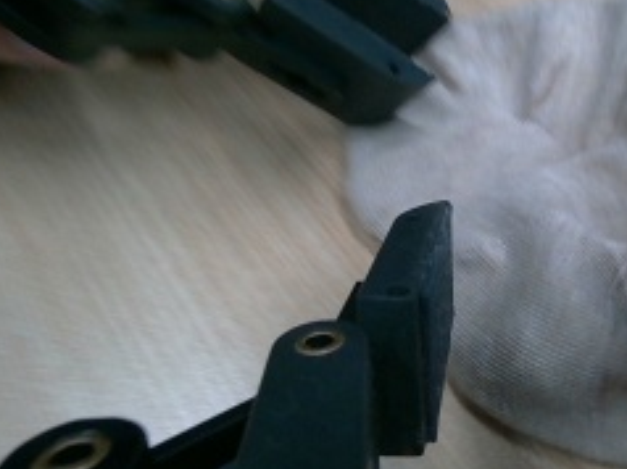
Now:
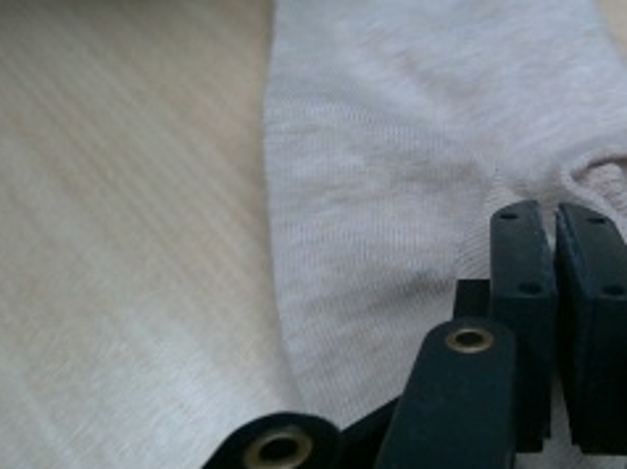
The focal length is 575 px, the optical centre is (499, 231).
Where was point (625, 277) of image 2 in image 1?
on the gripper
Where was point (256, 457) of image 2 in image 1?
on the gripper
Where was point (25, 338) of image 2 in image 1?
out of view
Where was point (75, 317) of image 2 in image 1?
out of view
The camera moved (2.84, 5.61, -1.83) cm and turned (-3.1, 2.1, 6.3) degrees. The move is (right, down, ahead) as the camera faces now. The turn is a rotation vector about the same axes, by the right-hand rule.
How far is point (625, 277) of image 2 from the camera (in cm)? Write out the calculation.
Same point in image 1: it moves with the camera, so can't triangulate
Estimated depth: about 7.6 cm
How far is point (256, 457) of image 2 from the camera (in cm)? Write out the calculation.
Same point in image 1: it moves with the camera, so can't triangulate
Estimated depth: about 5.5 cm
